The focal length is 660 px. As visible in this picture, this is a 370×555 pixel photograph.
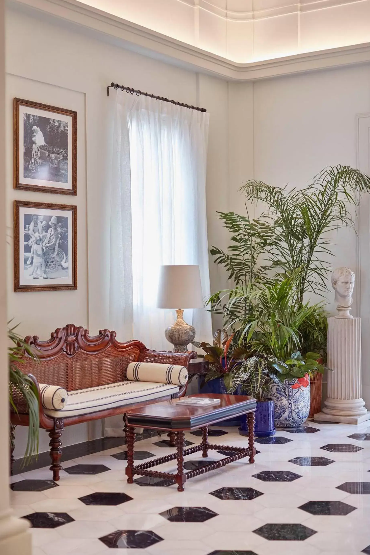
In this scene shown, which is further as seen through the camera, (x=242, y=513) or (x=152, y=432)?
(x=152, y=432)

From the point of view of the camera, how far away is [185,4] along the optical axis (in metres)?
6.82

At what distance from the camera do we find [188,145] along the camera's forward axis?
270 inches

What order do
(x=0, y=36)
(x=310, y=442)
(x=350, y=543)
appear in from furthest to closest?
(x=310, y=442)
(x=350, y=543)
(x=0, y=36)

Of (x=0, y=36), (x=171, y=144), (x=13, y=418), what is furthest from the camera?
(x=171, y=144)

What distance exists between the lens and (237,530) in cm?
360

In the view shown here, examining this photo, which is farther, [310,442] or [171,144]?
[171,144]

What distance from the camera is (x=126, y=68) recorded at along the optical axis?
20.7 ft

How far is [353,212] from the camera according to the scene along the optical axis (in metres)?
6.92

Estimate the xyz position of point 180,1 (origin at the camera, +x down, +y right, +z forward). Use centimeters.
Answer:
(-284, -4, 676)

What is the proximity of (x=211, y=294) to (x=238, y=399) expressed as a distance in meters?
2.46

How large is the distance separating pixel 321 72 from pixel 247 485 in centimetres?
462

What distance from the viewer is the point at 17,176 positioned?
17.1 feet

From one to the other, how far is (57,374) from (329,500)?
232 centimetres

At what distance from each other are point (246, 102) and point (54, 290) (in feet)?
11.4

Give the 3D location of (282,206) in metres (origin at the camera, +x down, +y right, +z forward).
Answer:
(-0.74, 1.02, 6.89)

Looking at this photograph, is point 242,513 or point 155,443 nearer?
point 242,513

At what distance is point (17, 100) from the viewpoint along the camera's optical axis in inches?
205

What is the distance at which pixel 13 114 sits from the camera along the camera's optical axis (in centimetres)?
520

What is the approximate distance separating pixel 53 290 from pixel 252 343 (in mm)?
2045

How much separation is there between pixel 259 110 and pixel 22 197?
11.1 ft

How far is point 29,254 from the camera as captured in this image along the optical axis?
5298 mm

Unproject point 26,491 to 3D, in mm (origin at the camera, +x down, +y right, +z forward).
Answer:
(1417, -1047, 4366)
